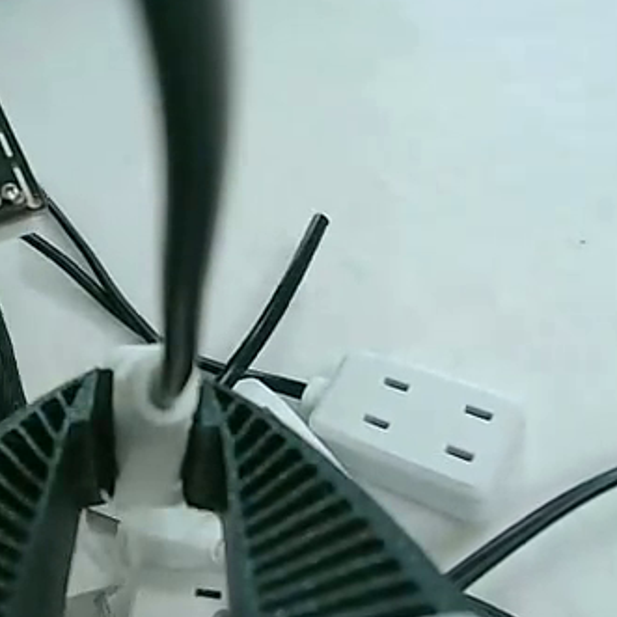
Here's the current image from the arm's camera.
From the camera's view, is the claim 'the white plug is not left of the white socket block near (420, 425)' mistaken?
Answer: yes
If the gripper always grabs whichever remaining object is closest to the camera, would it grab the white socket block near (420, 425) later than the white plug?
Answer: yes
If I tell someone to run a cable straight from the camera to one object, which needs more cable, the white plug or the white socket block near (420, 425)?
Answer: the white socket block
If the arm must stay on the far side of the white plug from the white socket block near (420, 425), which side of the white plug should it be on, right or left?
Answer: left
